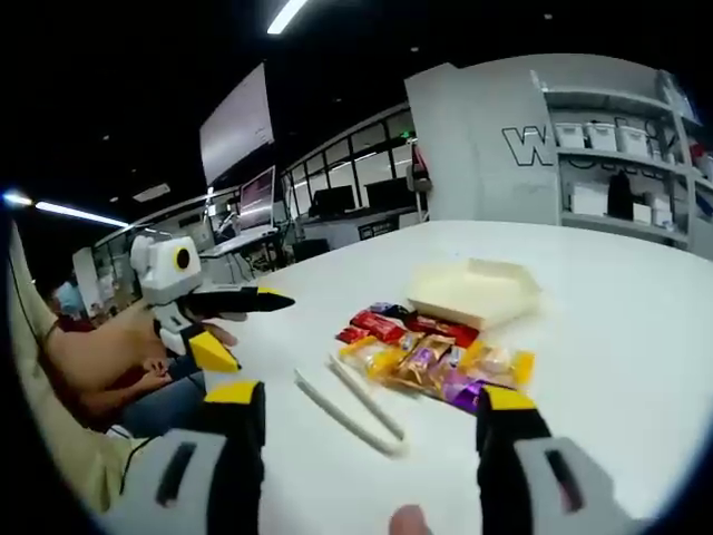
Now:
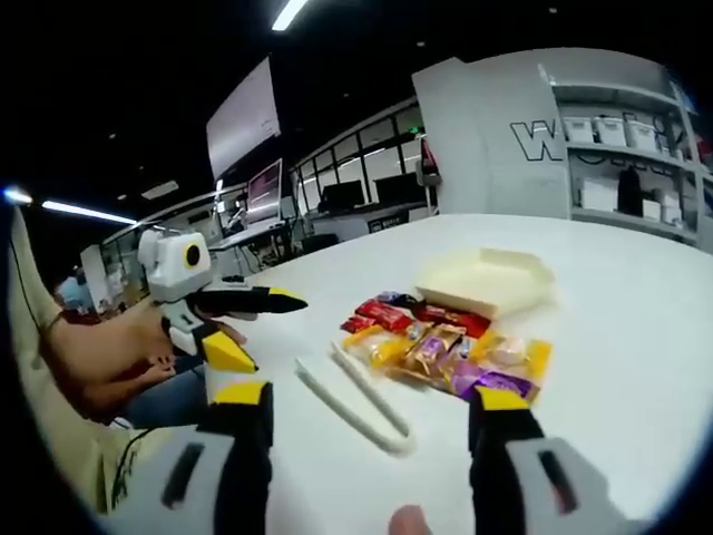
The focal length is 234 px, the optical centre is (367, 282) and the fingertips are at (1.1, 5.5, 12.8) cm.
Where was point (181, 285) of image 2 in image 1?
[172, 288]
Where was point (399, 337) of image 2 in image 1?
[392, 347]
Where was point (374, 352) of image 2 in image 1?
[370, 363]
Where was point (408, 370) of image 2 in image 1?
[401, 379]
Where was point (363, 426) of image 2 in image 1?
[361, 431]
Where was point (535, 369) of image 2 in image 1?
[519, 378]
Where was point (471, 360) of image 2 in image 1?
[460, 369]
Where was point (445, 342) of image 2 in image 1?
[435, 352]
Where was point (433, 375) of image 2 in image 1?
[425, 383]
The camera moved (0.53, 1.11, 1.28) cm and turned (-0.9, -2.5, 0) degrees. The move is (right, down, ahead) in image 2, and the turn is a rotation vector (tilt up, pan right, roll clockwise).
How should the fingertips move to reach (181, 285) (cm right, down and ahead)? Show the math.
Same point in image 1: (172, 288)
Lens distortion: too large to triangulate
Depth ≈ 18.3 cm
Right of the camera ≈ -19.1 cm
Down from the camera ≈ 0.3 cm
From the fingertips = (right, down, depth) − fingertips = (-19.1, 0.3, 18.3) − (1.1, 5.5, 12.8) = (-20.2, -5.2, 5.5) cm
Would closing now pinch that exact spot? no
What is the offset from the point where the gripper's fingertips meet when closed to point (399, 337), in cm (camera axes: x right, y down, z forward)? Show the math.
Same point in image 1: (392, 347)
Lens distortion: small
Without the rotation = (392, 347) rotated by (0.9, 2.5, 0) degrees = (402, 343)
Disparity in y = 343 − 337 = 6 px, too small to triangulate
Depth ≈ 22.8 cm
Right of the camera = (x − centre x) × depth / focal length = (399 − 367) × 22.8 / 234 = 3.1 cm
Down from the camera = (y − centre y) × depth / focal length = (337 − 282) × 22.8 / 234 = 5.4 cm
From the fingertips = (right, down, depth) − fingertips = (3.1, 5.4, 22.8) − (1.1, 5.5, 12.8) = (2.0, -0.1, 10.0) cm
Would closing now pinch that exact spot? no
